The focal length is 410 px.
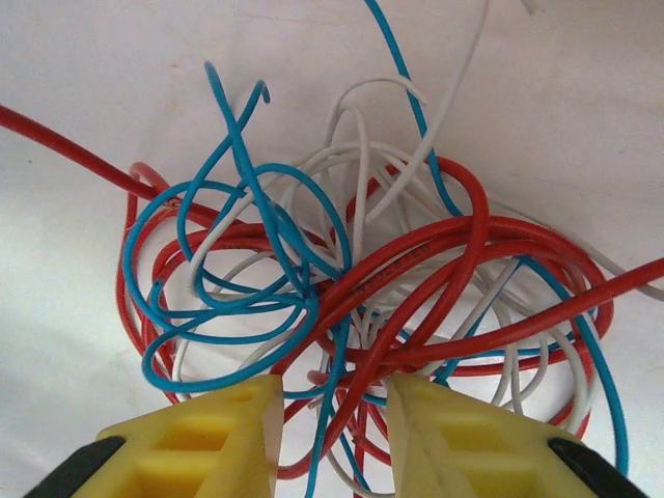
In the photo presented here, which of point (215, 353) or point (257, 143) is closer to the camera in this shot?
point (257, 143)

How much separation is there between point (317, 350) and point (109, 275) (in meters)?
0.085

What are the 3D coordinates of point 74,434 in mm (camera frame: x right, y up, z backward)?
(-122, -88, -192)

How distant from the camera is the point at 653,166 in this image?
0.098 metres

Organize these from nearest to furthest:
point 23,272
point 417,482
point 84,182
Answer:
point 417,482 < point 84,182 < point 23,272

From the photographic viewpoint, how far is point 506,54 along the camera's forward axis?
9.9 centimetres

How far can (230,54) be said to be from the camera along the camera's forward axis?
116mm

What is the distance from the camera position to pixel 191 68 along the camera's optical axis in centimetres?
12.0

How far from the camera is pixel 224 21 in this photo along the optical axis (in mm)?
113

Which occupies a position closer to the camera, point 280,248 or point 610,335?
point 280,248

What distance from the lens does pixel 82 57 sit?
0.420 ft

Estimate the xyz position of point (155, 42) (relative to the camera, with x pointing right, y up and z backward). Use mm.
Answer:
(-52, 62, -120)

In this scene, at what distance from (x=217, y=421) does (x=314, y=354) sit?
0.234ft

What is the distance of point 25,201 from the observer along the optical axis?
15.3cm

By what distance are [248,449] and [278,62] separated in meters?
0.097

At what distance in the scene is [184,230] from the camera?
0.375 feet

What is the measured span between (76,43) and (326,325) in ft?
0.391
